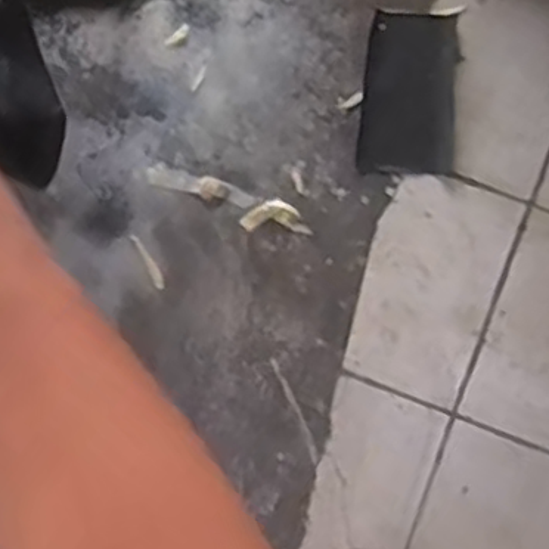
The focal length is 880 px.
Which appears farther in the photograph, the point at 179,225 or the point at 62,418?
the point at 179,225

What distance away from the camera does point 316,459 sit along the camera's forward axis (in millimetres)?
1205

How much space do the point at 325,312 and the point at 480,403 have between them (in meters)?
0.245

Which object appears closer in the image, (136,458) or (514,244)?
(136,458)

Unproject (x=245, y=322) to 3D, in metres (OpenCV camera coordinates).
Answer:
(-0.040, 0.066, 1.228)

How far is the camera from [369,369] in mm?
1211

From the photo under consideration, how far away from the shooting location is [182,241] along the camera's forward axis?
1.247 meters

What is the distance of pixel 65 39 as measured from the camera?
1.291 meters

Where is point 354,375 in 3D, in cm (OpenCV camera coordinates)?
(11.0, 13.8, 121.3)

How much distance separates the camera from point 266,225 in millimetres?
1239

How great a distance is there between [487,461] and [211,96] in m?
0.643

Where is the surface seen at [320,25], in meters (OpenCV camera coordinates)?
(0.069, -0.370, 1.284)

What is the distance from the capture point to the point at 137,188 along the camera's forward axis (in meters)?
1.263

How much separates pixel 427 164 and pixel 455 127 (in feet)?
0.212

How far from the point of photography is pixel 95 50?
1.291 metres

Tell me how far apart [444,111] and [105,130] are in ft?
1.609

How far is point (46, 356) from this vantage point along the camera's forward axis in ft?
1.022

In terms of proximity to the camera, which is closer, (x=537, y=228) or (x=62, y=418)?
(x=62, y=418)

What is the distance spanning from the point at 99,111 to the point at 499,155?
58.3cm

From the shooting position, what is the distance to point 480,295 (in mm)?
1211

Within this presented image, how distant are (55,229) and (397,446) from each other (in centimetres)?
56.5
